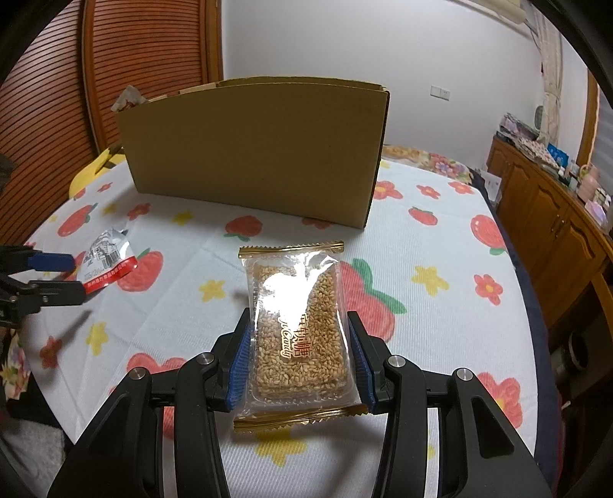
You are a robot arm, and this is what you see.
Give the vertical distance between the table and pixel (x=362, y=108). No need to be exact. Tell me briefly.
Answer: It's 11 cm up.
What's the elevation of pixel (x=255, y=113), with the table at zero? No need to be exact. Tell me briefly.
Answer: It's 10 cm up.
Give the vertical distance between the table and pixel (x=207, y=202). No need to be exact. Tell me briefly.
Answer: It's 0 cm up.
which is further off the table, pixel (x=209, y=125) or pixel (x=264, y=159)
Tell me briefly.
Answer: Pixel (x=209, y=125) is higher.
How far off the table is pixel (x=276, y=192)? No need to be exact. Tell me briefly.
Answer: It's 2 cm up.
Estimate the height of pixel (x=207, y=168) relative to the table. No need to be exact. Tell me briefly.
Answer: Its height is 4 cm.
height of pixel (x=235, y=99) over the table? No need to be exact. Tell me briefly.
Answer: Its height is 11 cm.
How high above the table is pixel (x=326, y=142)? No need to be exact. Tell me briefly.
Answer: It's 8 cm up.
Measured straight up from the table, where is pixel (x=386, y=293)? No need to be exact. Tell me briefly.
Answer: Its height is 0 cm.
